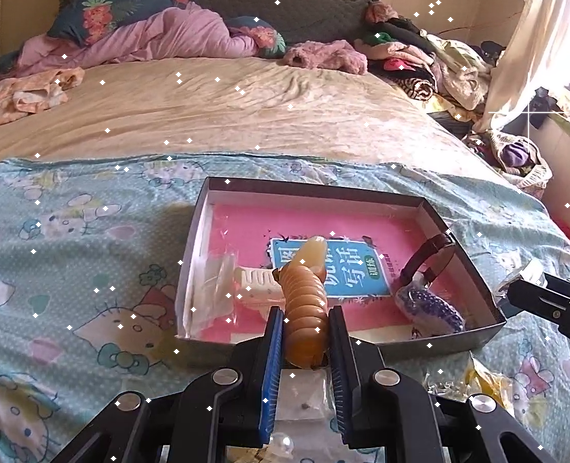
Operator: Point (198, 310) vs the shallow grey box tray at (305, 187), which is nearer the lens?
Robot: Point (198, 310)
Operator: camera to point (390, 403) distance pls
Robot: About 6.7 cm
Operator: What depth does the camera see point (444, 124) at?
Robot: About 160.6 cm
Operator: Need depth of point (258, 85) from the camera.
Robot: About 92.1 cm
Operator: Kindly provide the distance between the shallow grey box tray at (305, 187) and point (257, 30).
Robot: About 131.0 cm
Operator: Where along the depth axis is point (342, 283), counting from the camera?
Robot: About 31.4 cm
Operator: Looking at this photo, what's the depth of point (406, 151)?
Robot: About 67.8 cm
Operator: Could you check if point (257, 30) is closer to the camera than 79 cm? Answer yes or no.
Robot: No
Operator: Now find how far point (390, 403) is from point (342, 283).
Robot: About 24.9 cm
